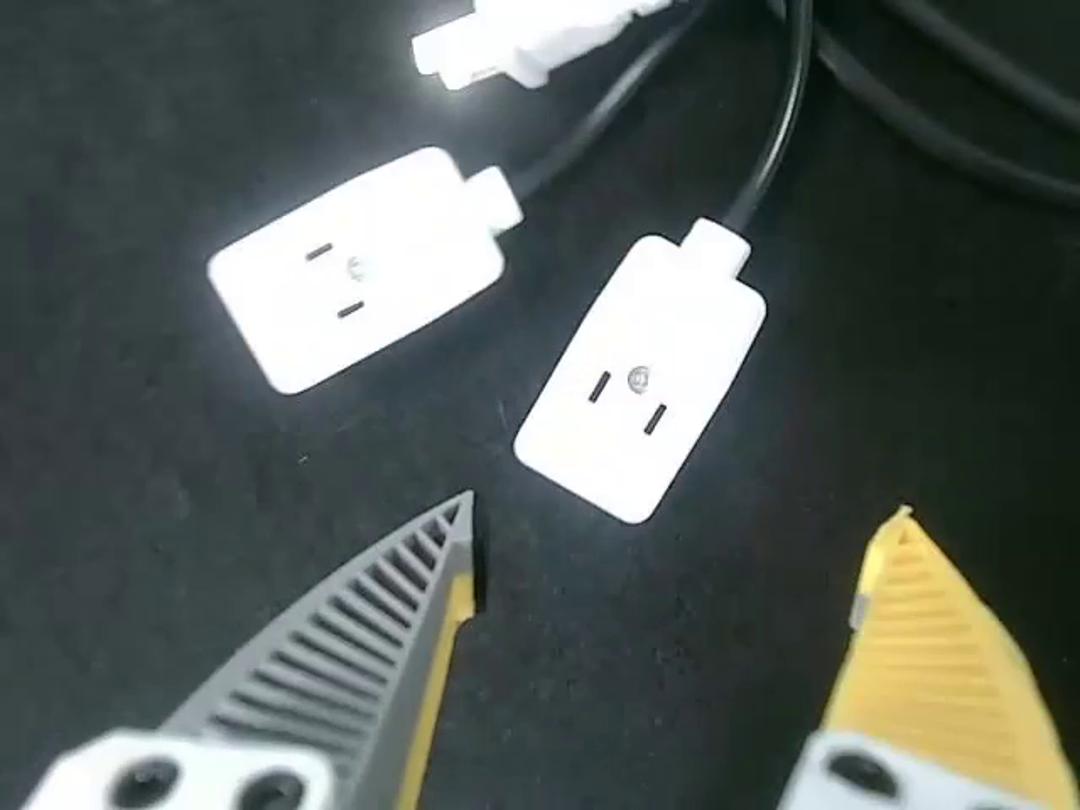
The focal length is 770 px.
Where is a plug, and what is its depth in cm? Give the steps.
Position in the image: (650, 363)
Opposite edges: (576, 492), (727, 231)
Apparent span = √((727 − 576)² + (492 − 231)²) = 302 px
Physical span ≈ 5.5 cm
Distance = focal length × physical span ÷ apparent span = 770 × 5.5 ÷ 302 = 14.0 cm
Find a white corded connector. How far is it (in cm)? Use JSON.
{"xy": [515, 37], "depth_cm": 13.0}
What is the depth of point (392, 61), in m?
0.151
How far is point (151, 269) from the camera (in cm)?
16.4
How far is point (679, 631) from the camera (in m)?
0.172
